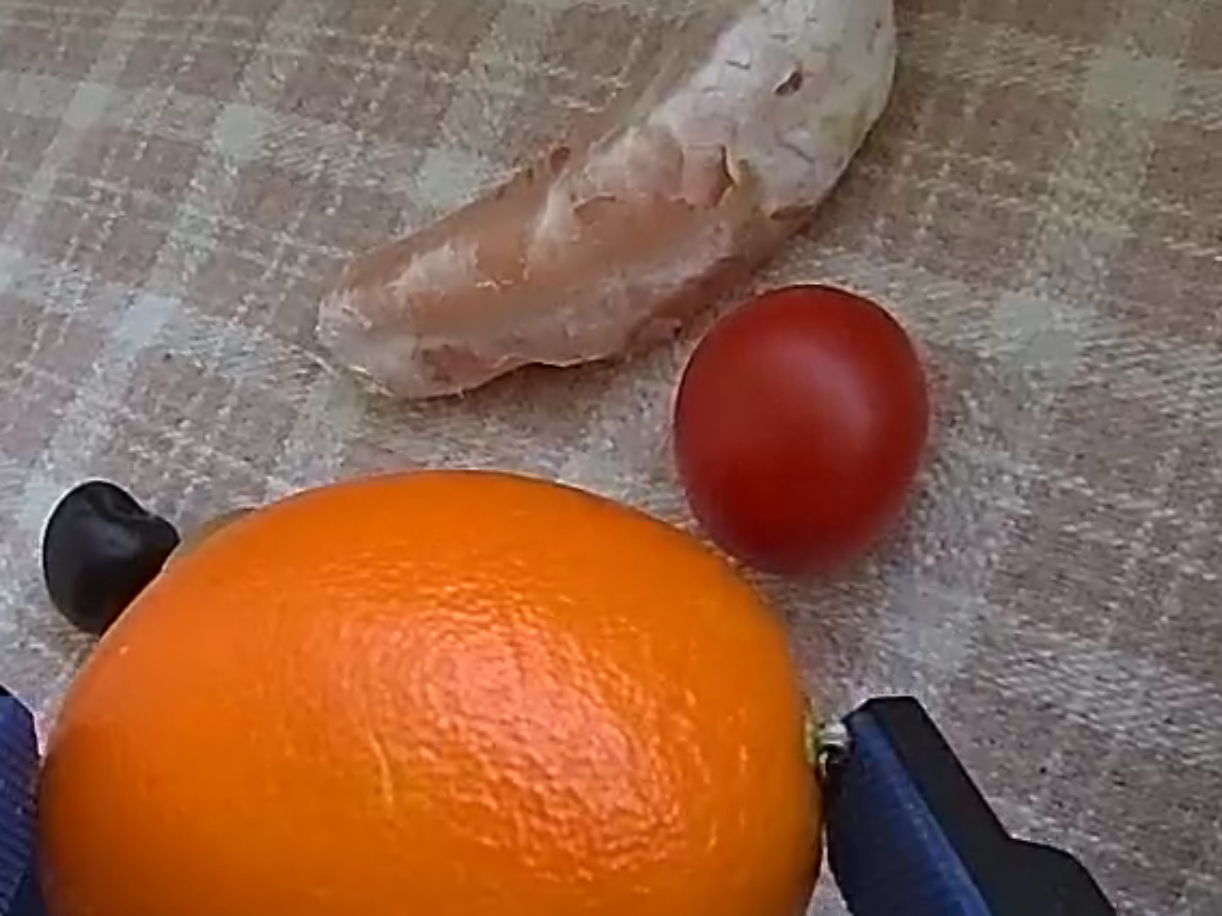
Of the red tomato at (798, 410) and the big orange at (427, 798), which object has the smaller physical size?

The red tomato.

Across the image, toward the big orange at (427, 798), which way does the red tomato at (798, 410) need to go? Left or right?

Left.

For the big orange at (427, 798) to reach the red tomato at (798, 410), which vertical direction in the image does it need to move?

Up.

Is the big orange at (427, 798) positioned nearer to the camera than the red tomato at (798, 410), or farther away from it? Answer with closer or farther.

Closer.

